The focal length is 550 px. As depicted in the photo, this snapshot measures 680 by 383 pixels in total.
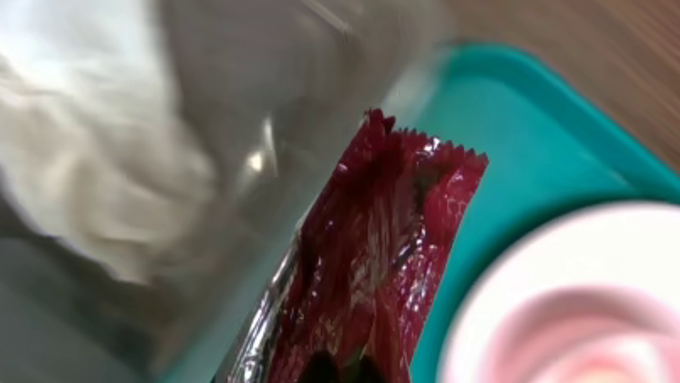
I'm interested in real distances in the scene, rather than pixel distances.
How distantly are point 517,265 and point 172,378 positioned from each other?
0.18 m

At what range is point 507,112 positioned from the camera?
10.52 inches

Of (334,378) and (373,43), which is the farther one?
(373,43)

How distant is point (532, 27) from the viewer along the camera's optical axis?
261mm

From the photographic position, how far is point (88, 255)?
24.8 cm

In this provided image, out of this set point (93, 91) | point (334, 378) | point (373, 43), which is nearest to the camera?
point (334, 378)

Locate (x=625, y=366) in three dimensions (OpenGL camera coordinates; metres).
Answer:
(0.134, -0.083, -0.256)

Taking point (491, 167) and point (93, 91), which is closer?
point (93, 91)

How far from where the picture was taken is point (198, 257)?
270mm

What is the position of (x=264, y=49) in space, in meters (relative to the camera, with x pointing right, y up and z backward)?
(-0.035, 0.066, -0.256)

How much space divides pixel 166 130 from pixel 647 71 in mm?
231

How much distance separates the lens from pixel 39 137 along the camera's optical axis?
22.7 centimetres

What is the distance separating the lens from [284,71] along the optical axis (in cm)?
25.8

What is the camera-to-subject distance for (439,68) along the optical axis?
261mm

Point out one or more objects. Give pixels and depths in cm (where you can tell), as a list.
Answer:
- wrapper (377, 269)
- napkin (56, 117): 22.3 cm

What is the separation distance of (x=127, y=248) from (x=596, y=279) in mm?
228

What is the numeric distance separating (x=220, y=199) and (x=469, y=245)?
12.7 centimetres

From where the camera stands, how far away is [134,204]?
241mm
